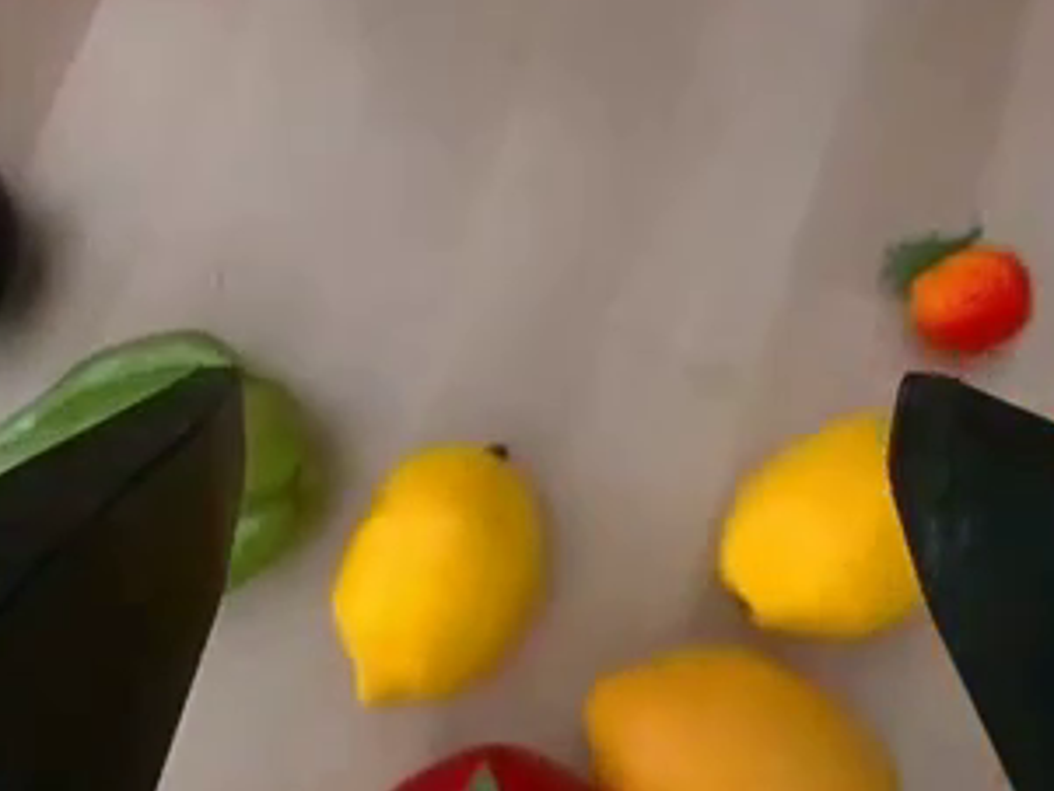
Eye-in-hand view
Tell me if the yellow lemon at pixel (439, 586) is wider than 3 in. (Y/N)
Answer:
N
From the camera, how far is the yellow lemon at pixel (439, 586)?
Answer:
11.0 in
